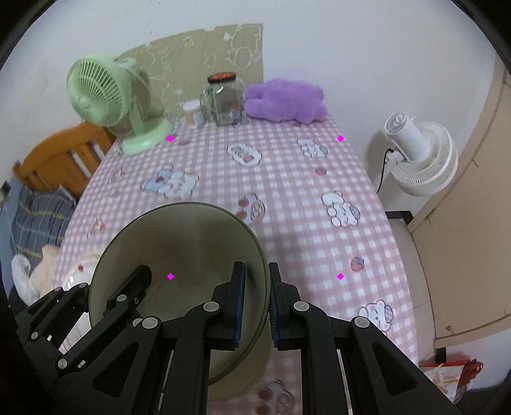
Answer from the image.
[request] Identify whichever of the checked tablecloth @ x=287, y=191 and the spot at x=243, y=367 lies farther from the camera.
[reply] the checked tablecloth @ x=287, y=191
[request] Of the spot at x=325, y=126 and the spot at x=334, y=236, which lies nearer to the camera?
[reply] the spot at x=334, y=236
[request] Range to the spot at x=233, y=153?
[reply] approximately 0.417 metres
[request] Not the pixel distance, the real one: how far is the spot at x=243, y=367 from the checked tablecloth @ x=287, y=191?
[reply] approximately 0.292 metres
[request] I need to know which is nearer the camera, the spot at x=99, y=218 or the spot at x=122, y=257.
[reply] the spot at x=122, y=257
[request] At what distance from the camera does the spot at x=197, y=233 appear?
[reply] approximately 0.144 metres
